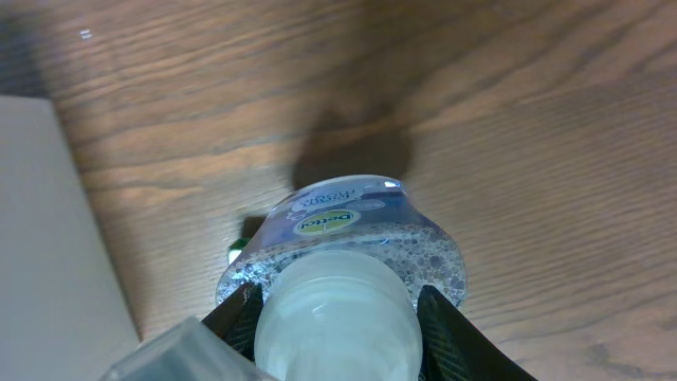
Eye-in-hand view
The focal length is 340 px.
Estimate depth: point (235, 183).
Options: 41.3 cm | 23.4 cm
23.4 cm
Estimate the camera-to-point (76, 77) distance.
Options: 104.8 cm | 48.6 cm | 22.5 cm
22.5 cm
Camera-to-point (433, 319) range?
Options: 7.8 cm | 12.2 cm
7.8 cm
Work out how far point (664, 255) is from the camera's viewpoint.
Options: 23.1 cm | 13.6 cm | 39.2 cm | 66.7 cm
23.1 cm
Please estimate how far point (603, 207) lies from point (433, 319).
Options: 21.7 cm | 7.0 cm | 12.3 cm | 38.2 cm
21.7 cm
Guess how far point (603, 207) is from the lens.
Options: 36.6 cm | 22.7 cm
22.7 cm
